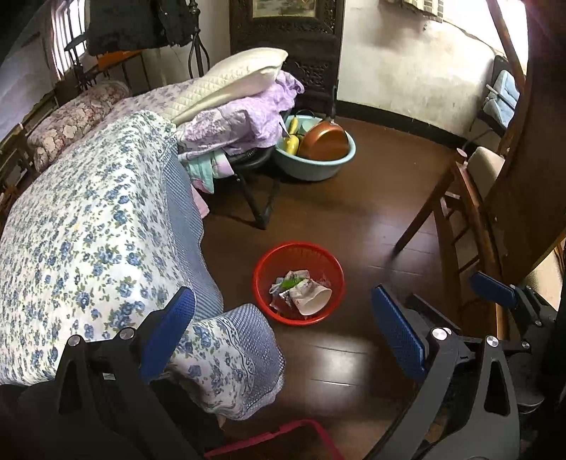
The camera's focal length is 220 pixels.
Depth to the light blue basin at 315,166, please.
a: 1.214 metres
b: 1.823 metres
c: 0.538 metres
d: 0.808 metres
=> d
How far from the camera would you say the point at 334,289 is?
a: 0.234 metres
b: 0.502 metres
=> b
What's the camera's distance to the wooden chair at 456,219?
a: 0.922 metres
b: 0.437 metres
=> b
Between the point at 302,101 and the white paper cup at 313,299, what's closest to the camera?
a: the point at 302,101
b: the white paper cup at 313,299
=> b
Distance of the point at 350,271 from the lens?
a: 0.691 metres
b: 1.519 metres
=> a
From this vantage point, how far off is the point at 270,265?
a: 0.859 metres
b: 1.319 metres
c: 0.560 metres
=> c
